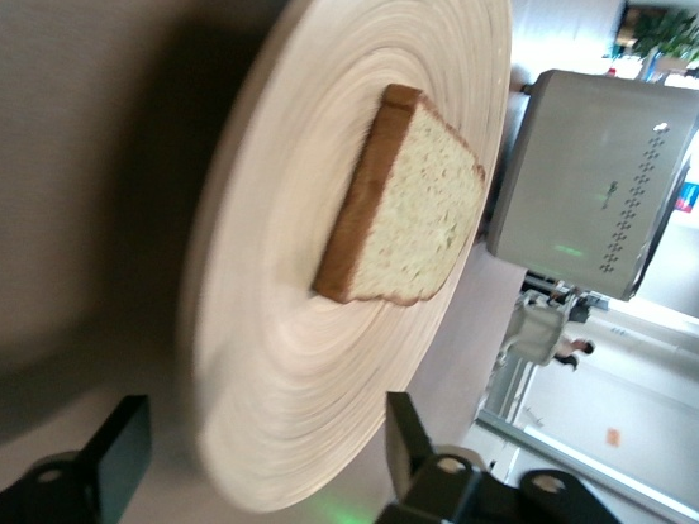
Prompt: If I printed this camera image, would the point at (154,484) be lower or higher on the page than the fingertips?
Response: The point at (154,484) is lower in the camera image.

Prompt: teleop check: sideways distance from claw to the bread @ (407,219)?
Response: 7.0 cm to the right.

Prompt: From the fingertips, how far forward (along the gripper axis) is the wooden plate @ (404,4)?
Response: Looks like 6.1 cm.

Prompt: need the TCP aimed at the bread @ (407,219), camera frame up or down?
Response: Looks like up.

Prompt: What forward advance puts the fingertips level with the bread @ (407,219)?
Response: 11.5 cm ahead.

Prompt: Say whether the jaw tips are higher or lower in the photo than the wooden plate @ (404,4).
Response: In the photo, the jaw tips appear lower than the wooden plate @ (404,4).

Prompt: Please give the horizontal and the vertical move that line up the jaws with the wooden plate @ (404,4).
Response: Translate 5.5 cm to the right and 15.3 cm up.

